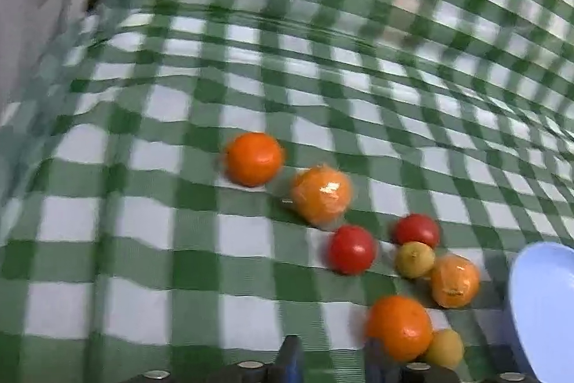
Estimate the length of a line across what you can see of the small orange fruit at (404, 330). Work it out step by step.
Actual size: about 4.1 cm
Opposite edges: (373, 304), (426, 348)
Size in the image = sqrt((426 - 373)^2 + (348 - 304)^2) = 69 px
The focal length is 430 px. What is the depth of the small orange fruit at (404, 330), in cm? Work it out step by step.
Depth = focal length * actual size / size in the image = 430 * 4.1 / 69 = 25.6 cm
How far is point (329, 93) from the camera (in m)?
0.415
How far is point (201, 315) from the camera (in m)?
0.216
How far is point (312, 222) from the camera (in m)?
0.289
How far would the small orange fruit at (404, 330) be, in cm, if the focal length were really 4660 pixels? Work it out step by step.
Depth = focal length * actual size / size in the image = 4660 * 4.1 / 69 = 276.9 cm
